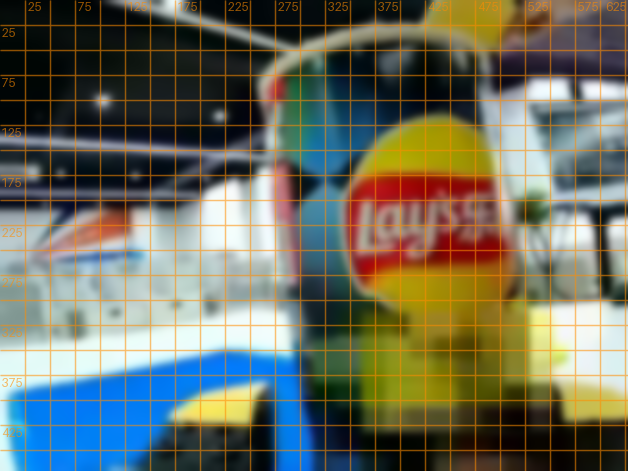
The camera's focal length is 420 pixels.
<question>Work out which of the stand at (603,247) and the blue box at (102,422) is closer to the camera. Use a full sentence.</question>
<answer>Of the stand at (603,247) and the blue box at (102,422), the one in front from the camera's view is the blue box.</answer>
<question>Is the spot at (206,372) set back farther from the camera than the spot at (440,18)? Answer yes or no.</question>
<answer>yes</answer>
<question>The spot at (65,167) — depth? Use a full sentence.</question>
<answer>The estimated depth of the spot at (65,167) from the camera is 5611 millimetres.</answer>
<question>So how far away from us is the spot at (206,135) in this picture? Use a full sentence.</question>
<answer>Measured from the camera, the spot at (206,135) is 5502 millimetres away.</answer>
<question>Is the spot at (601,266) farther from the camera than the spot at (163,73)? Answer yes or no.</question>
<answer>no</answer>
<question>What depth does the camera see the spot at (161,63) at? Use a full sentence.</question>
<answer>From the lens, the spot at (161,63) is about 3582 millimetres away.</answer>
